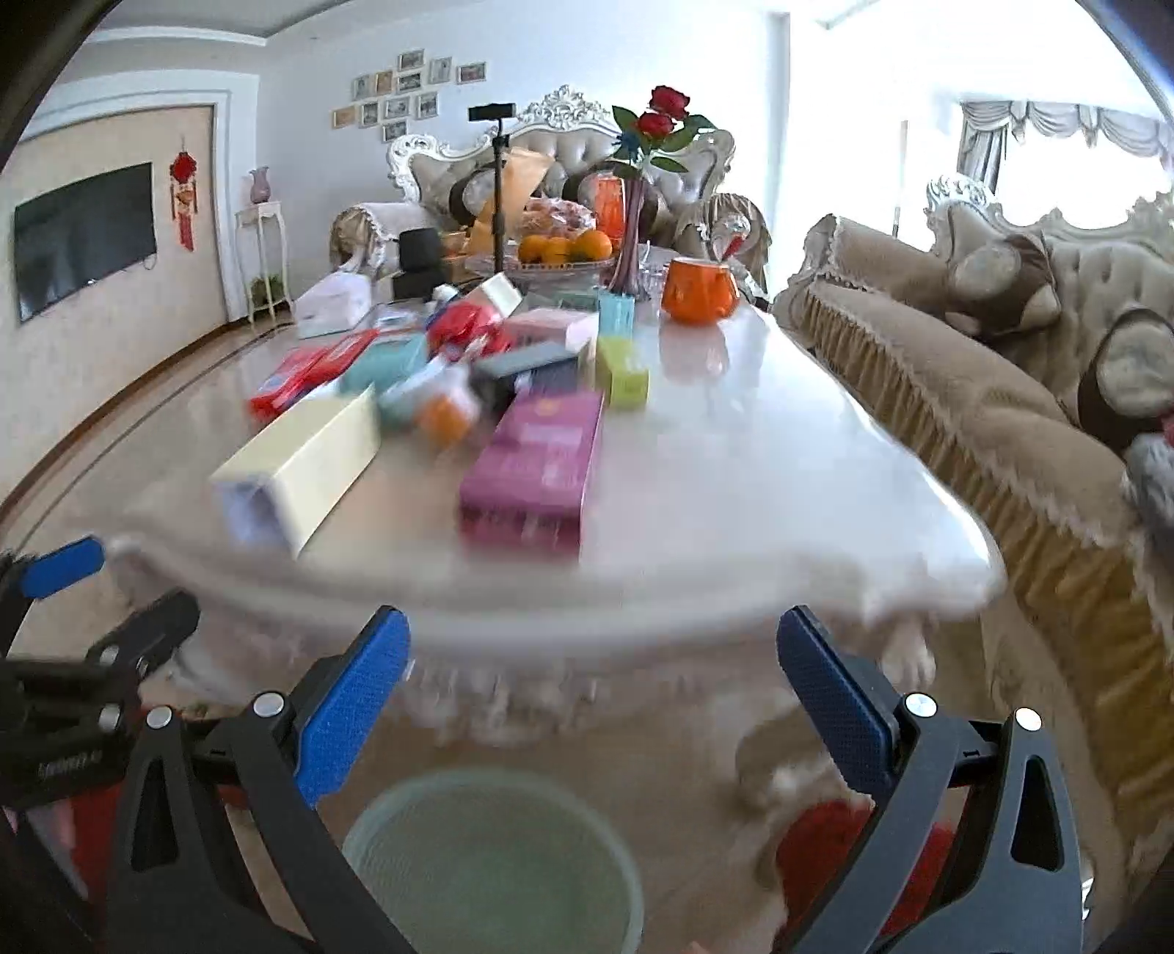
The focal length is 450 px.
1. Does sliding the orange mug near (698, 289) across to the pink tissue pack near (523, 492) bring it closer to the camera or take it farther from the camera?
closer
2. In image coordinates, must the orange mug move up or down to reach the pink tissue pack?
down
3. Robot gripper fingers open to 100 mm: is the pink tissue pack too wide to fit between them? Answer yes or no.
No
